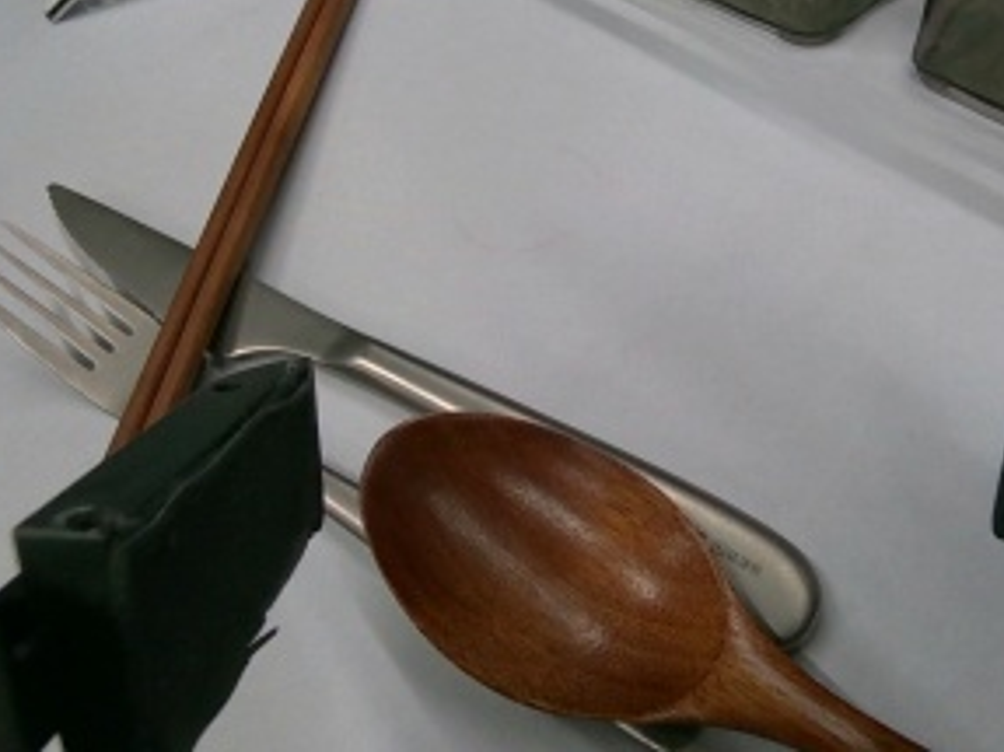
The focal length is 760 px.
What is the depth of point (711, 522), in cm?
13.4
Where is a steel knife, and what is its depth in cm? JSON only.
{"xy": [295, 334], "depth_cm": 17.6}
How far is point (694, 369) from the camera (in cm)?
16.1
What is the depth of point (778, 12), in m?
0.220
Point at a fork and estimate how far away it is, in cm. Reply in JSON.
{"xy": [36, 306], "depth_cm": 20.1}
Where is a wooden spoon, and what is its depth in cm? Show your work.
Position in the image: (540, 557)
Edge pixels: (540, 709), (705, 542)
Span in pixels = sqrt((705 - 540)^2 + (709 - 542)^2) = 235 px
Real span ≈ 3.6 cm
Depth = focal length * real span / span in pixels = 760 * 3.6 / 235 = 11.6 cm
